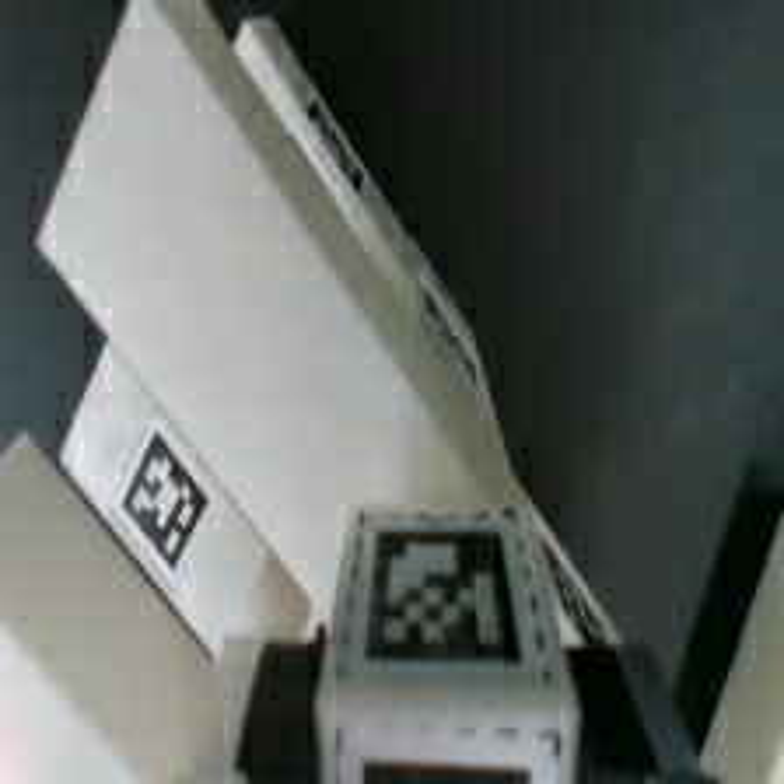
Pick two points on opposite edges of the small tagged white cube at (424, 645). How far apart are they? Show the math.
Real size ≈ 2.8 cm
Edge pixels: (327, 645), (558, 645)
Apparent size = 558 − 327 = 231 px
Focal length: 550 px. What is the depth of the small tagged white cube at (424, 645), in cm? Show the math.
Depth = focal length × real size ÷ apparent size = 550 × 2.8 ÷ 231 = 6.7 cm
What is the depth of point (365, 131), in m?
0.185
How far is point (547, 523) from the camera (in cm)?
21.2
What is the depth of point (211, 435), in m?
0.095
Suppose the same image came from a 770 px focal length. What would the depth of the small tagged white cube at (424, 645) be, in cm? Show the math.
Depth = focal length × real size ÷ apparent size = 770 × 2.8 ÷ 231 = 9.3 cm
